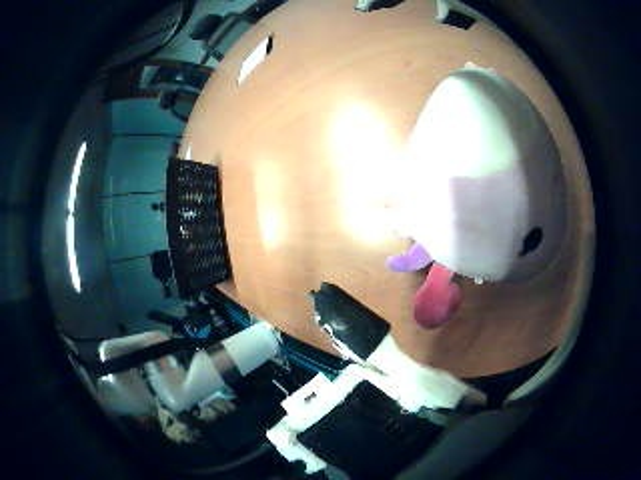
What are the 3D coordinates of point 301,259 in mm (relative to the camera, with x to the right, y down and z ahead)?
(-21, 32, 199)

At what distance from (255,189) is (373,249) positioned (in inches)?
8.35

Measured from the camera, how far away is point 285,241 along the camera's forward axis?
0.697ft

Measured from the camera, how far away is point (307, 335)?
21.6cm

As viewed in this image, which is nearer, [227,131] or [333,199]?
[333,199]

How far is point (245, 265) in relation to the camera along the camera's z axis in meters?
0.30

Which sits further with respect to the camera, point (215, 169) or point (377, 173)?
point (215, 169)

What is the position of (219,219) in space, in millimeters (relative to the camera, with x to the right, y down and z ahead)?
(-266, -45, 365)

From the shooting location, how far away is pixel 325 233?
171 millimetres

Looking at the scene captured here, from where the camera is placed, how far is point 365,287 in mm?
151

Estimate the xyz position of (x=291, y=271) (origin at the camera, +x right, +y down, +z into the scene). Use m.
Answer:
(-0.037, 0.052, 0.214)

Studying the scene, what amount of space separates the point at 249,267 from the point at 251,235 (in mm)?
72

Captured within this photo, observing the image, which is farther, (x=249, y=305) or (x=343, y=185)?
(x=249, y=305)

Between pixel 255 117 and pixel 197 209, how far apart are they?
25.0cm

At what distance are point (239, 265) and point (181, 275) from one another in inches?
5.50

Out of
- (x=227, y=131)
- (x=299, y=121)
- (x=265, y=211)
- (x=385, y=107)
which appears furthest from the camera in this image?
(x=227, y=131)

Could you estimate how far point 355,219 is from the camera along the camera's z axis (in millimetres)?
148

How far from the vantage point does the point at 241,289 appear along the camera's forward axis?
336 millimetres

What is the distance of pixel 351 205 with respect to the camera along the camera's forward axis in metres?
0.15

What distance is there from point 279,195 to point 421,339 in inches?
9.89

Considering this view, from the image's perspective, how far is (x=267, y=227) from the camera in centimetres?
23.4

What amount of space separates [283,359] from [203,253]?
1.135 ft

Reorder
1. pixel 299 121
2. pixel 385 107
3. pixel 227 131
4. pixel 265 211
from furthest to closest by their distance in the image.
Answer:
pixel 227 131
pixel 265 211
pixel 299 121
pixel 385 107
